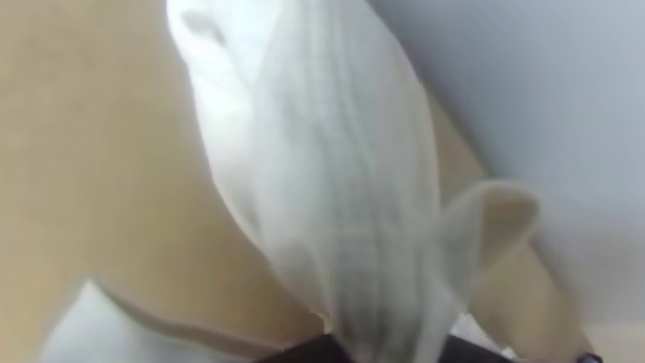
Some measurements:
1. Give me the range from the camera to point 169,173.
21.1 cm
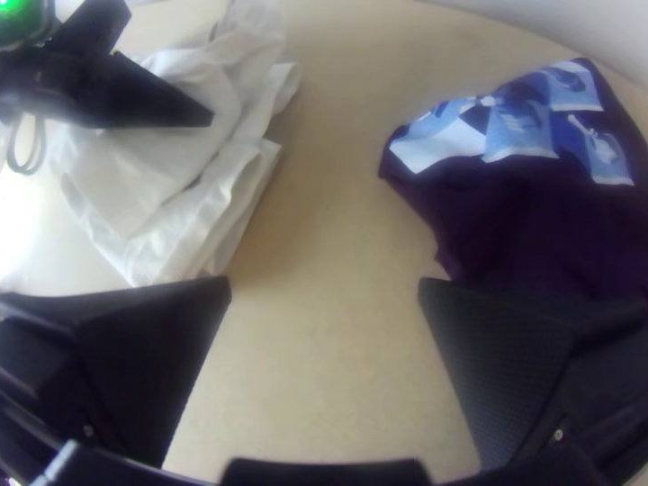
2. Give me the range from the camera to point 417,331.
19.7 cm
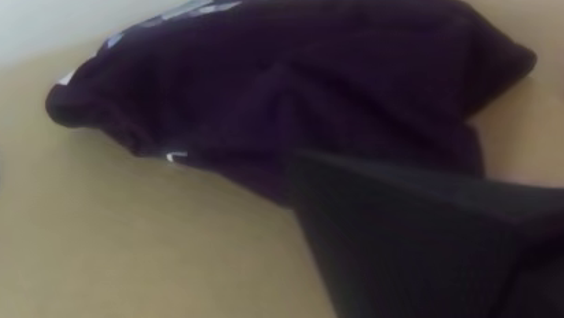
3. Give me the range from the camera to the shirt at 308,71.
23.3 cm
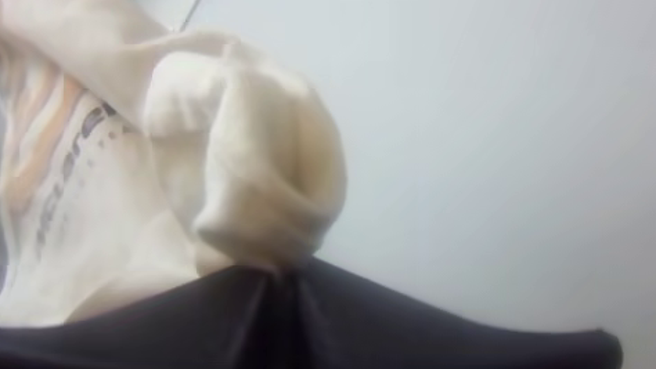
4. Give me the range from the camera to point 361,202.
90.3 cm
